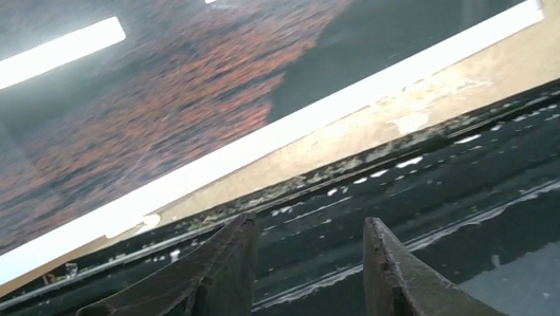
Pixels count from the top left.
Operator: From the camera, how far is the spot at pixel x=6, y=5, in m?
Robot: Depth: 0.25 m.
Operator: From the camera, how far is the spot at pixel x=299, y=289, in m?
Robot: Depth: 0.32 m.
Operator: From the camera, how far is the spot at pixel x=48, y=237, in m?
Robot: Depth: 0.28 m.
